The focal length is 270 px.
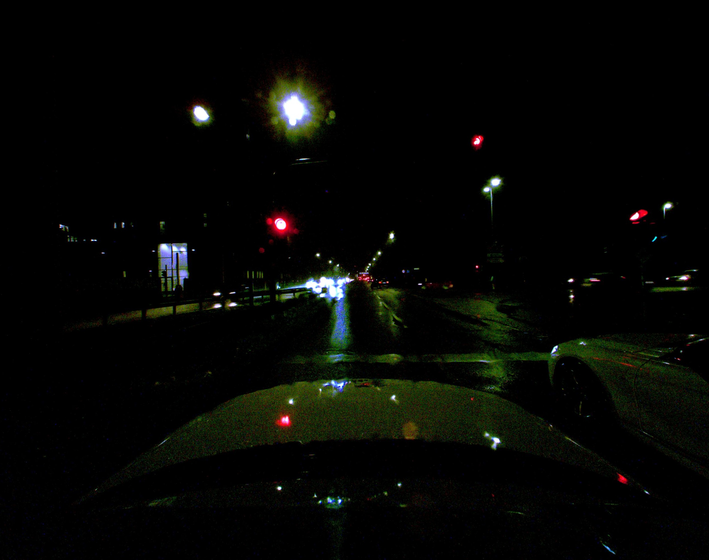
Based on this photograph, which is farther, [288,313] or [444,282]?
[444,282]

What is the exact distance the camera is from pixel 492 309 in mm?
12382

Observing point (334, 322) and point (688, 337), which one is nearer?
point (688, 337)

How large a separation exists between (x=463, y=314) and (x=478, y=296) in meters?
9.82

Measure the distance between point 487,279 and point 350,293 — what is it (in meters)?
24.5

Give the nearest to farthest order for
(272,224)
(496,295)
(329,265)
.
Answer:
(272,224) → (496,295) → (329,265)

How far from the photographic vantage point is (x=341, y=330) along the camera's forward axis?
812cm

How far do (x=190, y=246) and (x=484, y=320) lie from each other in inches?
1826

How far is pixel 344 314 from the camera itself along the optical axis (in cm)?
1174

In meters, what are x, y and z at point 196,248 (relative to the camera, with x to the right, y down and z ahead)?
(-26.19, -4.73, 42.66)

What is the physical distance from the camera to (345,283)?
4241 centimetres

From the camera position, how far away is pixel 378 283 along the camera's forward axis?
3982 centimetres

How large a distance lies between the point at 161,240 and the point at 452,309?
157 feet

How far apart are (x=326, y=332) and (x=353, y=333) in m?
0.81

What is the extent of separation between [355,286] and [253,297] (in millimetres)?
29098

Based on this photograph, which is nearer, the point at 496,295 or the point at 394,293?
the point at 496,295

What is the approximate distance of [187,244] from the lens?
42.5 m

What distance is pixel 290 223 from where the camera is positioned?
29.3 feet

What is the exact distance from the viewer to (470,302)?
15.8 meters

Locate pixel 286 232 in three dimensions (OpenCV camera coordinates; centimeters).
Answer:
(-244, -152, 888)

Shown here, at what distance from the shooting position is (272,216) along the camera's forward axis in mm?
8902

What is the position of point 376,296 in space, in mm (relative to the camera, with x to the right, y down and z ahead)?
(1355, 1448, 21064)

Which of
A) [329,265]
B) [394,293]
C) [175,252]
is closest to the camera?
[394,293]
